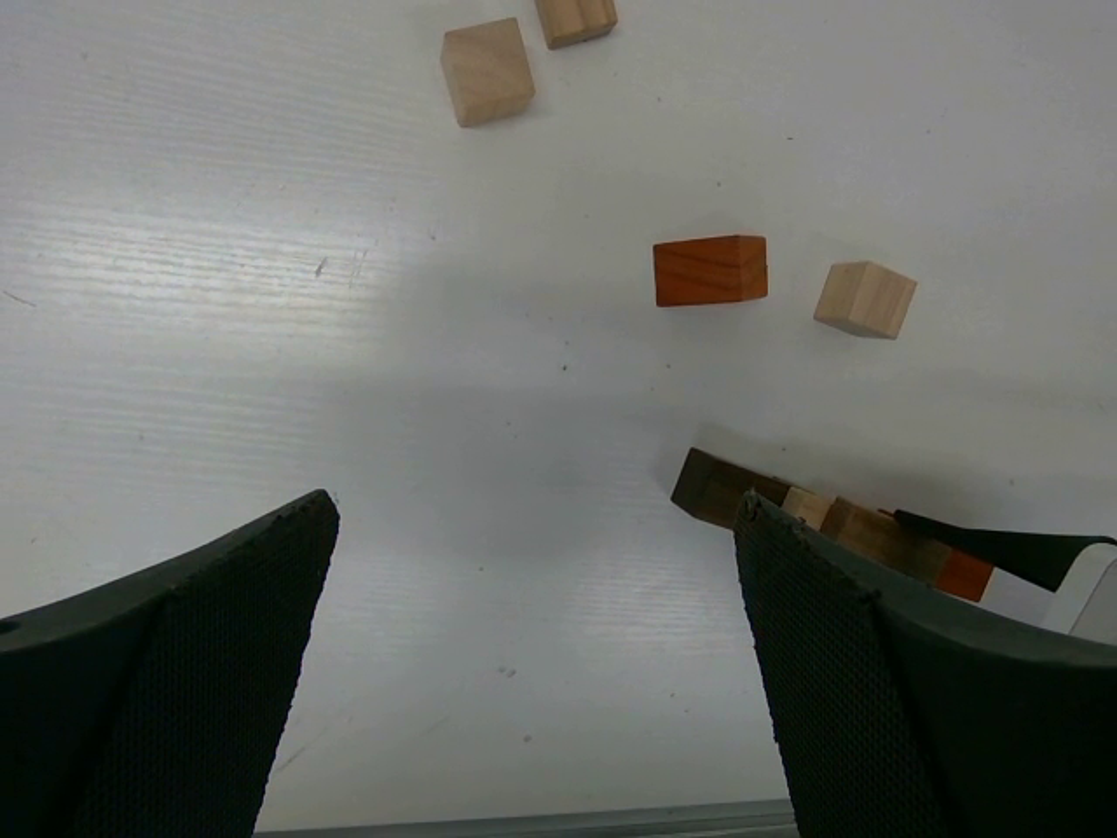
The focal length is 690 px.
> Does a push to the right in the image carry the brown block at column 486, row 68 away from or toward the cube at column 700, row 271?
toward
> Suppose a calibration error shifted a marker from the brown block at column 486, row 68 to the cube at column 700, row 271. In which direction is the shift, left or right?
right
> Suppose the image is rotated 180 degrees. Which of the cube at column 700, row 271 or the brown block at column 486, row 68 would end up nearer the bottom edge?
the brown block
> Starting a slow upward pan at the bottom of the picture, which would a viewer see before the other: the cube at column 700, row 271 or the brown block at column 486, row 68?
the cube
